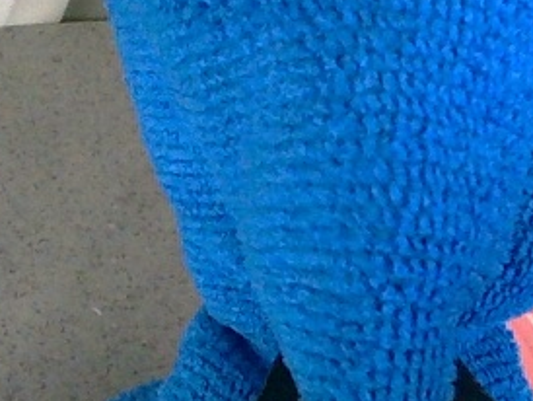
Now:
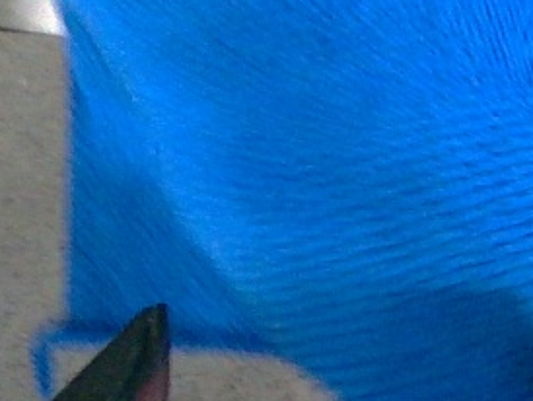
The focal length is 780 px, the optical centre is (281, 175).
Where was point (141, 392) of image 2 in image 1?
on the gripper
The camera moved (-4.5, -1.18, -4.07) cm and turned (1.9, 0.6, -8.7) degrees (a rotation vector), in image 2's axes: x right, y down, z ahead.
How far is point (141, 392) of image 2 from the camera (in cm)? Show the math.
Same point in image 1: it moves with the camera, so can't triangulate
Depth by eye ≈ 8.6 cm
